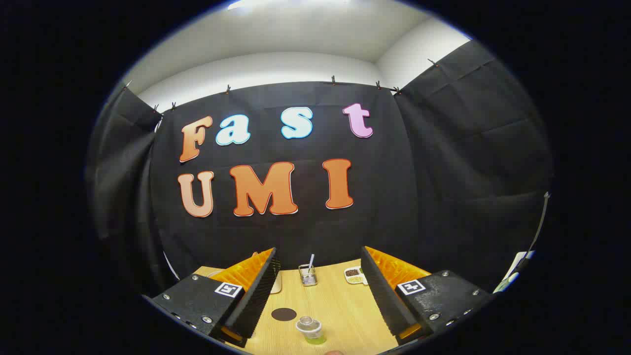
Guess how far point (306, 78) is from the lens. Roughly is fine. -> 45 inches.
Looking at this photo, what's the depth of point (332, 241)? Roughly is fine. -> 33 inches.
how far away is point (453, 208) from the camera in this shot
Roughly is fine. -> 27 inches.
How far from the camera would you say point (256, 251) is? Roughly is fine. -> 31 inches.
Distance to point (252, 74) exceeds distance to point (264, 206) by how much? Roughly is fine. -> 10 inches.
Depth estimate for point (286, 301), please. Roughly is fine. -> 19 inches.
